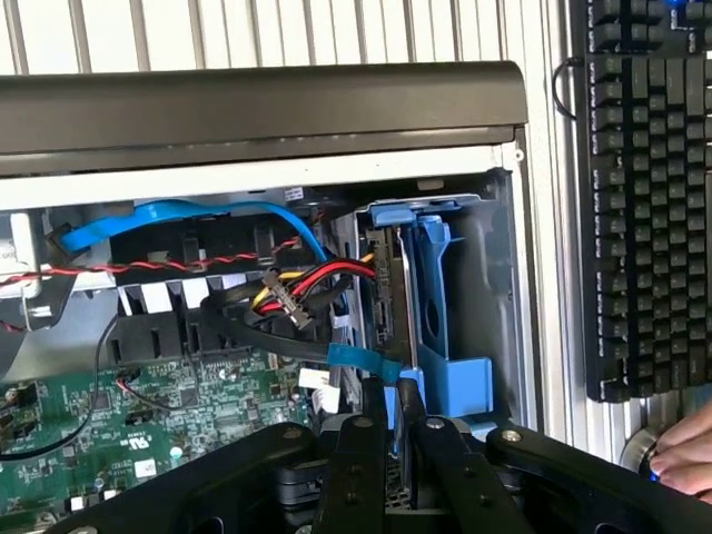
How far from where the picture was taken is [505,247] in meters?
0.209

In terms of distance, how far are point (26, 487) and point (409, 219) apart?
12.79 inches

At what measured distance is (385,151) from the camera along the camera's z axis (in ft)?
0.585

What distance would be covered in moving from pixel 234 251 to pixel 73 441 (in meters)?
0.199

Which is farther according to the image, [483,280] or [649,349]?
[649,349]

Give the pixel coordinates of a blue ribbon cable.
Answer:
(167, 210)

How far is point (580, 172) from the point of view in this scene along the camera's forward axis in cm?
37.7

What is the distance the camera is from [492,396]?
0.207 m

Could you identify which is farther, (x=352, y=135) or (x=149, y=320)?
(x=149, y=320)

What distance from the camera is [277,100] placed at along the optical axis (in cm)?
16.7

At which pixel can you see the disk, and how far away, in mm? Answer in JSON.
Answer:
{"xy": [388, 292], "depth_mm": 188}

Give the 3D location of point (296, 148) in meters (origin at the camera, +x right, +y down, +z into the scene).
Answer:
(-0.023, -0.048, 0.170)

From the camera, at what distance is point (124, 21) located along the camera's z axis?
12.34 inches

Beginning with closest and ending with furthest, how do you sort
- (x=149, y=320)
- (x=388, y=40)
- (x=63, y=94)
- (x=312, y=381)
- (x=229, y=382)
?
(x=63, y=94) < (x=149, y=320) < (x=312, y=381) < (x=229, y=382) < (x=388, y=40)

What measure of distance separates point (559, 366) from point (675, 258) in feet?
0.441

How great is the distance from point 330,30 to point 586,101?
0.711 ft

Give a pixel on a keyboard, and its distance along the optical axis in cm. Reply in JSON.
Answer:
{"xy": [651, 188], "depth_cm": 36.3}

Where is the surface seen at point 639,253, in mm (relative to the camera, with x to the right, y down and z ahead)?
(235, -15, 360)

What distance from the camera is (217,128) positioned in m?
0.163

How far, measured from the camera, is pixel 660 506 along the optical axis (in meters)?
0.076
